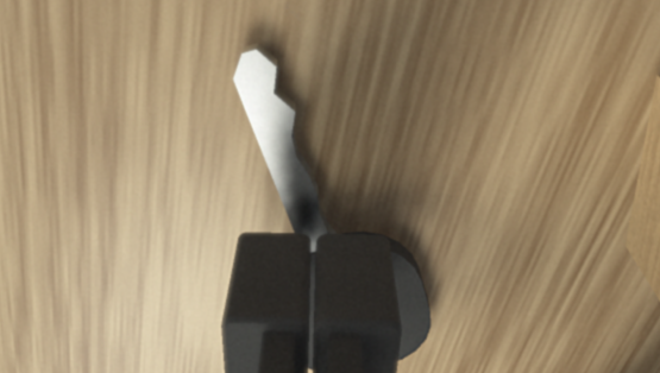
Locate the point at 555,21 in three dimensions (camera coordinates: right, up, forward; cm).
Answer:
(2.9, 2.1, 8.4)

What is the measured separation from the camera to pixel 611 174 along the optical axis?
0.10 meters

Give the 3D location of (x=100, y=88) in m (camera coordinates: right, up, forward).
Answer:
(-0.032, 0.014, 0.089)

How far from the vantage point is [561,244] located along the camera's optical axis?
0.337 feet

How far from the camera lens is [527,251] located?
0.340 feet

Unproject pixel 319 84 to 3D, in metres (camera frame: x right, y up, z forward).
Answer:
(-0.001, 0.014, 0.089)

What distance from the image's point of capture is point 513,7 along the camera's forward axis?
83mm

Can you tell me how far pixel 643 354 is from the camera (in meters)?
0.12

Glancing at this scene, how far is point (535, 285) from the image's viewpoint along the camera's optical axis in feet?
0.35

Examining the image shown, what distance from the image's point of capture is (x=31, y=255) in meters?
0.10

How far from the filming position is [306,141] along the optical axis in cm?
9.3

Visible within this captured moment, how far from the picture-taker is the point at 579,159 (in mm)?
95
